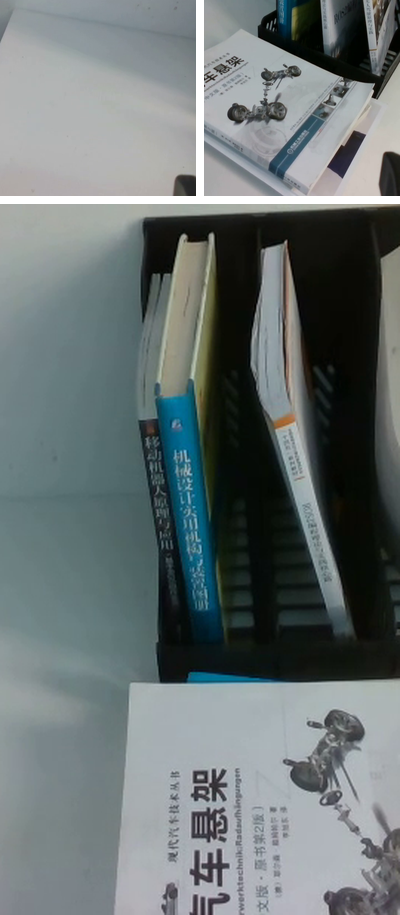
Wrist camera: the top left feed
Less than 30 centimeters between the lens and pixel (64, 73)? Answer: nope
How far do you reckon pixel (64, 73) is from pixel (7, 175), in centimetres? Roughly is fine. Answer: 18 centimeters
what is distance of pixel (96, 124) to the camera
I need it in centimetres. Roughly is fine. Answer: 36 centimeters
